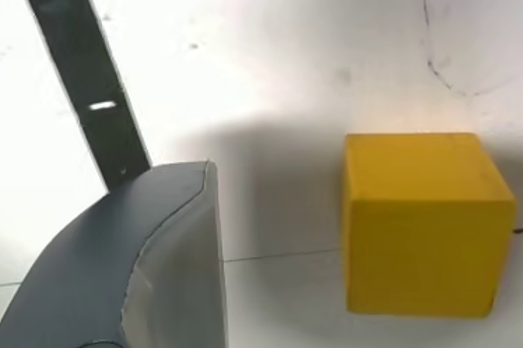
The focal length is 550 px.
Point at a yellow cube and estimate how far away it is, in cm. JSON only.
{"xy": [424, 222], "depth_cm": 14.0}
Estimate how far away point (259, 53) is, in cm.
16.3
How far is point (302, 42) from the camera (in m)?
0.159
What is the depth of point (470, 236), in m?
0.139
